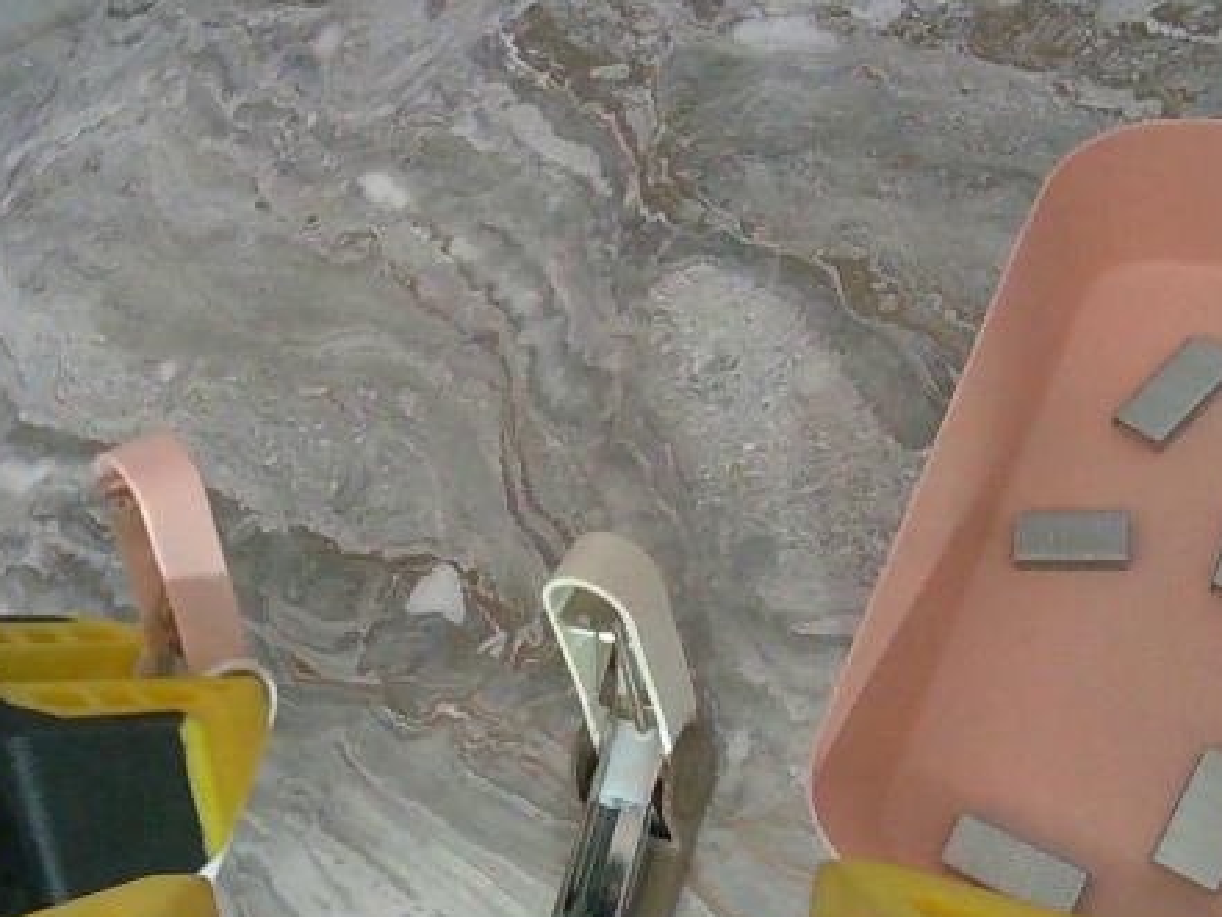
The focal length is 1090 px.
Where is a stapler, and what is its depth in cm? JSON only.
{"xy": [644, 766], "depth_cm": 25.6}
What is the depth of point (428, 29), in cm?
45.5
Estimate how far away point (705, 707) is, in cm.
27.8
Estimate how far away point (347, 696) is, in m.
0.331
